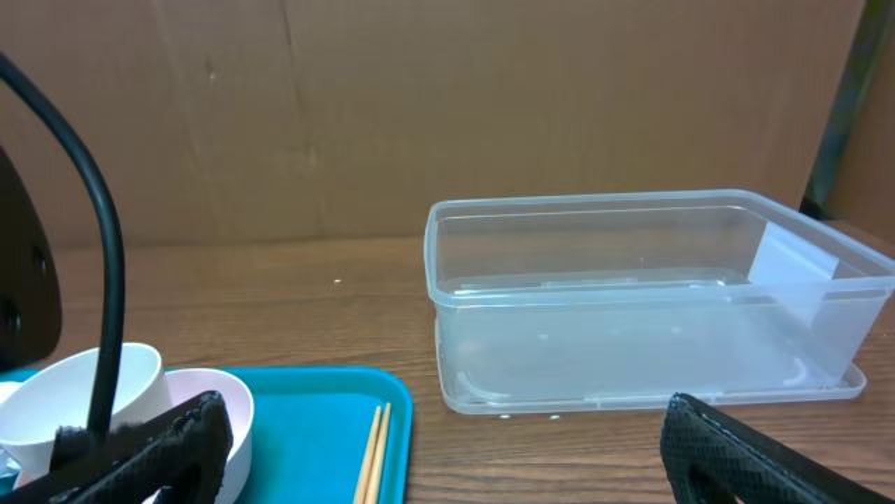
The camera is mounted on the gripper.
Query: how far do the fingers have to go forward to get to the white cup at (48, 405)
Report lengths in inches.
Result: 4.4
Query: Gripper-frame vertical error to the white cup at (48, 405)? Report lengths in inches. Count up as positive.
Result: -4.2
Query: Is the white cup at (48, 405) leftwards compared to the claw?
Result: yes
